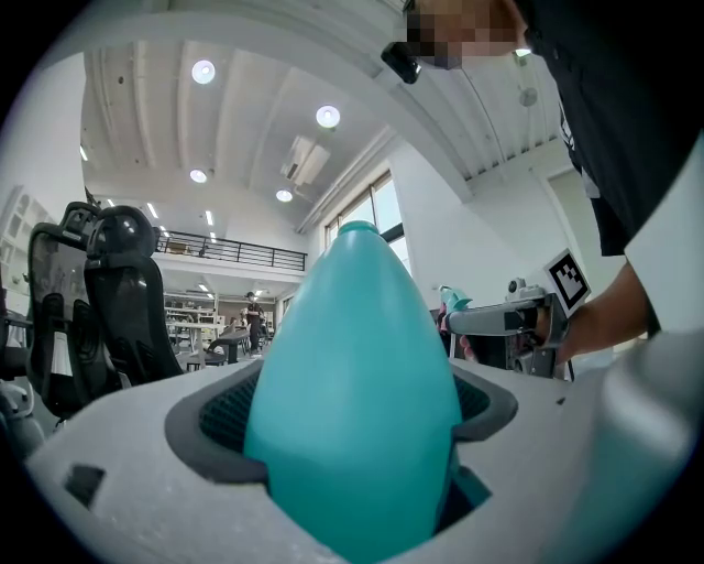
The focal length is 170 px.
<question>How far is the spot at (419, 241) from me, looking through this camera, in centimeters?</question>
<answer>272.7 centimeters, roughly.</answer>
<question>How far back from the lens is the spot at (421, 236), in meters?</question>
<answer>About 2.698 meters.</answer>
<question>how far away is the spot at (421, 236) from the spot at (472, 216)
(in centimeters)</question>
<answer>Best guess: 88.3 centimeters.</answer>
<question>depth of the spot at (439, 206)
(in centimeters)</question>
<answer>It's 244.1 centimeters away.</answer>
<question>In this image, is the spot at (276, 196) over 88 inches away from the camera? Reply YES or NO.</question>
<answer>YES</answer>
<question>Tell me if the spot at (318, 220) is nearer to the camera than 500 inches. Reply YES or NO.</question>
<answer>YES</answer>
